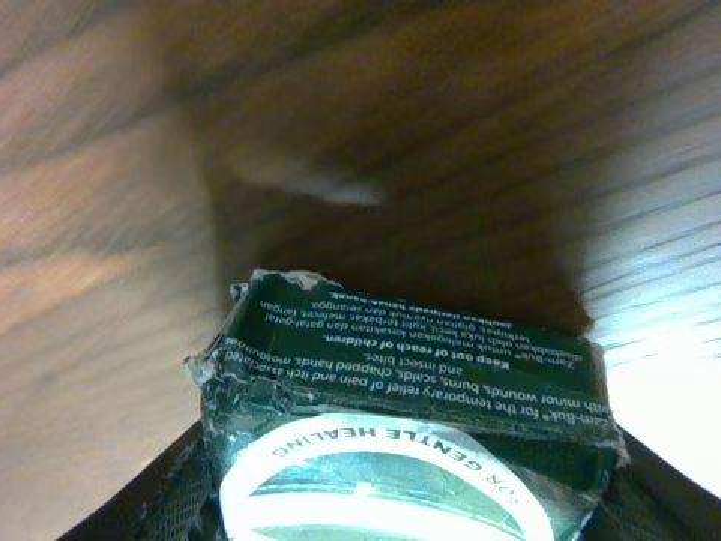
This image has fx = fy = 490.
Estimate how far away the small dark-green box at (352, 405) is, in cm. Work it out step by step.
Physical size ~ 5.9 cm
Edge pixels: (200, 405), (610, 405)
Size in pixels = 610 - 200 = 410 px
Distance from the camera = focal length * physical size / size in pixels = 490 * 5.9 / 410 = 7.1 cm
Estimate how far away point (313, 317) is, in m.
0.08
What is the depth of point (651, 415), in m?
0.09
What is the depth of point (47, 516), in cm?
16.8
